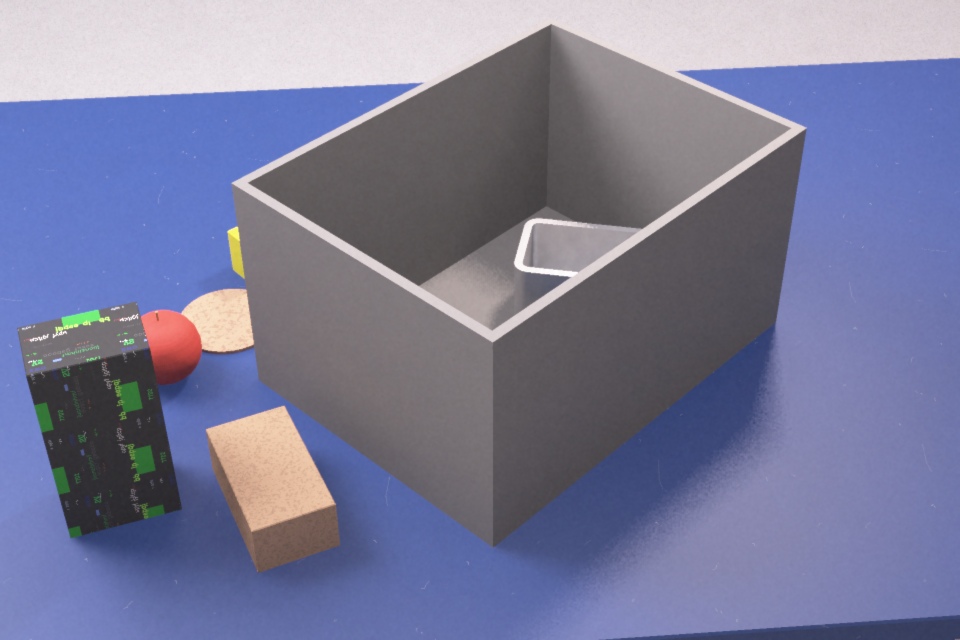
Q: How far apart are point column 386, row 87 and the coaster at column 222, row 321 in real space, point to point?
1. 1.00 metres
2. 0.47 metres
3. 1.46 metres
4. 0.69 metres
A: 2
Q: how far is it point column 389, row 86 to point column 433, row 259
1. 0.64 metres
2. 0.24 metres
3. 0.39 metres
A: 3
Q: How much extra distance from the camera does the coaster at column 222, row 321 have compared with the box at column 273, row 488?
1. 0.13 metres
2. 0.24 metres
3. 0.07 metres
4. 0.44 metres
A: 2
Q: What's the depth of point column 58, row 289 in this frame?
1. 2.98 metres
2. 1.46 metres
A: 2
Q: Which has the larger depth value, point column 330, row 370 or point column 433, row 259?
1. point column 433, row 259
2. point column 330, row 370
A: 1
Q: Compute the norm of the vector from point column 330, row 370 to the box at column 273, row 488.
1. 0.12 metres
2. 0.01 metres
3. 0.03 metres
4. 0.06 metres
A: 1
